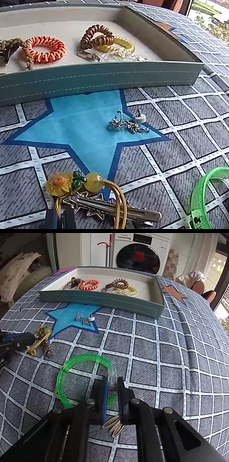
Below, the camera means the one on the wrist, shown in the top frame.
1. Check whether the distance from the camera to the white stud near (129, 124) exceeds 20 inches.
no
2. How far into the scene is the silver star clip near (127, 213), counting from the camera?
5.0 inches
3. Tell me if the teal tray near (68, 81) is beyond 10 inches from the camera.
no
